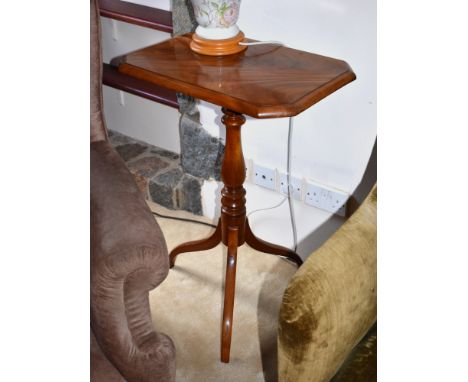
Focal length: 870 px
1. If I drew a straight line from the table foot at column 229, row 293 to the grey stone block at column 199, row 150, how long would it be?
~0.57 metres.
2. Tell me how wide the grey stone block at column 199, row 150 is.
~0.14 metres.
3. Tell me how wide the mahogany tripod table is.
~0.57 metres.
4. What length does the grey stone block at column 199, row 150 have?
~0.23 metres.
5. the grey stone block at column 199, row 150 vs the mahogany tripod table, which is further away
The grey stone block.
